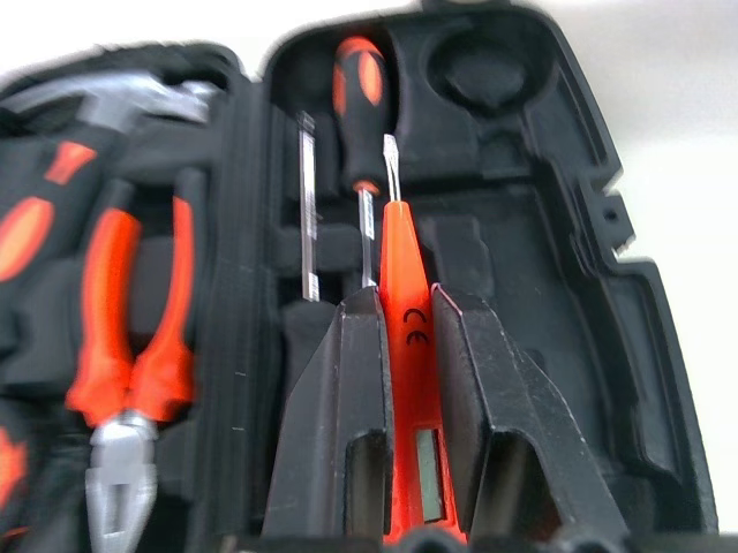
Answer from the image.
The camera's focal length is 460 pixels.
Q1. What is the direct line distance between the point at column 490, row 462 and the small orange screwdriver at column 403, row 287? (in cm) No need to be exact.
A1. 4

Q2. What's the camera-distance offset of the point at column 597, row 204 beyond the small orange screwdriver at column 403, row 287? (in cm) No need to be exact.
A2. 7

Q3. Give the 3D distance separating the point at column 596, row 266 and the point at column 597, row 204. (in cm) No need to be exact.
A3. 2

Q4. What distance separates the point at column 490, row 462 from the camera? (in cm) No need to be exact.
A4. 6

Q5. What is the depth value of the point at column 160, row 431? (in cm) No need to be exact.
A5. 16

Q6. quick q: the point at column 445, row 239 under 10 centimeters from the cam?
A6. No.

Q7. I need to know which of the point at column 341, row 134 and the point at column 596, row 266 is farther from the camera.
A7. point at column 341, row 134

